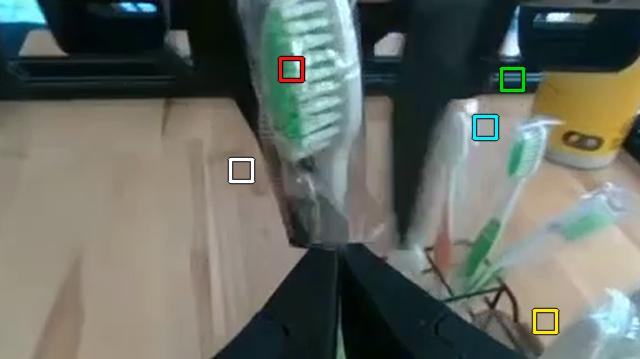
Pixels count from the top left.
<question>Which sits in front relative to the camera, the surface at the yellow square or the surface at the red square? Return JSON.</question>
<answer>{"estimate": "surface at the red square"}</answer>
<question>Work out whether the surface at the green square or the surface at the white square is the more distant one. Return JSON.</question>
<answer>{"estimate": "surface at the green square"}</answer>
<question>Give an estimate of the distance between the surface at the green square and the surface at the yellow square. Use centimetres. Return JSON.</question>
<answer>{"estimate_cm": 38.0}</answer>
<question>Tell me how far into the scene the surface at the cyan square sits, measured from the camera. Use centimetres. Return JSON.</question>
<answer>{"estimate_cm": 65.0}</answer>
